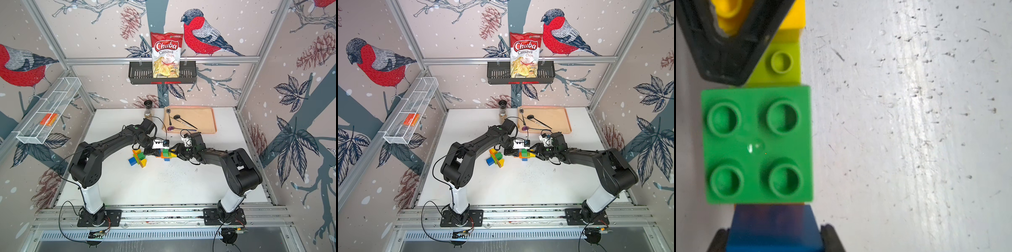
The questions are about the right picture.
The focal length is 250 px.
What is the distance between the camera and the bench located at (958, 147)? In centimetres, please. Maybe 19.3 cm.
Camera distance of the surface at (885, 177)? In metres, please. Depth: 0.184 m.
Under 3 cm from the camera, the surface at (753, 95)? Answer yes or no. No.
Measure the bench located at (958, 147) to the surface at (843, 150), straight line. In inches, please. About 2.8 in, straight-line.
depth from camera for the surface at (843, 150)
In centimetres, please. Close to 17.6 cm.
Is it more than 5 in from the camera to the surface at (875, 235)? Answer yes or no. Yes.
